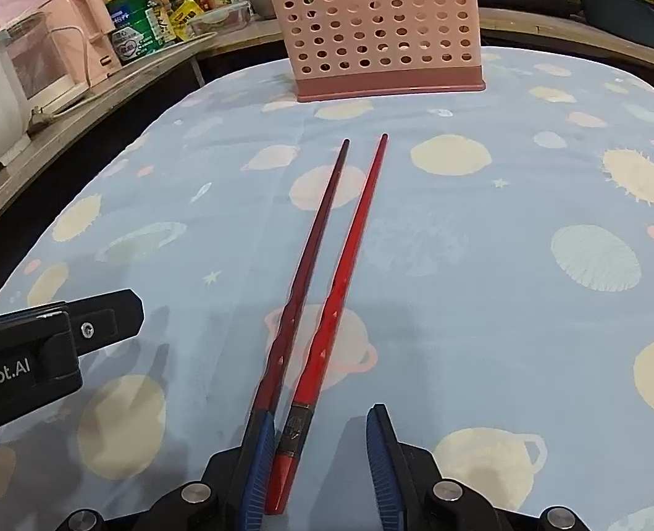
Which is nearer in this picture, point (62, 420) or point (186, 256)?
point (62, 420)

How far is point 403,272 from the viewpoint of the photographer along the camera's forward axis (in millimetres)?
168

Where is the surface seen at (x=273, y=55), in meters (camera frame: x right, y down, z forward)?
(-0.096, -0.398, 0.636)

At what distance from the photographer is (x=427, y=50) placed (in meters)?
0.302

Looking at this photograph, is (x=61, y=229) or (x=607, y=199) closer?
(x=607, y=199)

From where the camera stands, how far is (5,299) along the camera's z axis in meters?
0.241

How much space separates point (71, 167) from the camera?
48.4cm

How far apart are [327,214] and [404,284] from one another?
0.218 ft

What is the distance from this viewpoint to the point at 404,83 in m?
0.327

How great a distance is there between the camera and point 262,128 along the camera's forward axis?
323 millimetres

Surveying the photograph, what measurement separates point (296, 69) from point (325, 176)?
17.4cm

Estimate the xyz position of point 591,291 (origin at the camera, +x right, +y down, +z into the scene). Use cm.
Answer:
(11.6, 0.7, 14.0)

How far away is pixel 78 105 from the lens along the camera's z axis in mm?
441

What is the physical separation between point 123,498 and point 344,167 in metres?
0.219

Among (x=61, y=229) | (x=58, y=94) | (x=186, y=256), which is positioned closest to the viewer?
(x=186, y=256)

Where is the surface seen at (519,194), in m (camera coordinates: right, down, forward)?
(0.106, -0.043, 0.194)

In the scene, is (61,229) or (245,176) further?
(61,229)

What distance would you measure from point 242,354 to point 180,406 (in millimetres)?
34

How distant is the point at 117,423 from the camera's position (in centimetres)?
13.9

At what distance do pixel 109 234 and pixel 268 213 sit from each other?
13.4 cm

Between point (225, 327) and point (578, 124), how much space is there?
301mm

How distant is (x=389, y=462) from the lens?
8.5cm

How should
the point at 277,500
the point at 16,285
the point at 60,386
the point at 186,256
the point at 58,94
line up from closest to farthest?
the point at 60,386, the point at 277,500, the point at 186,256, the point at 16,285, the point at 58,94
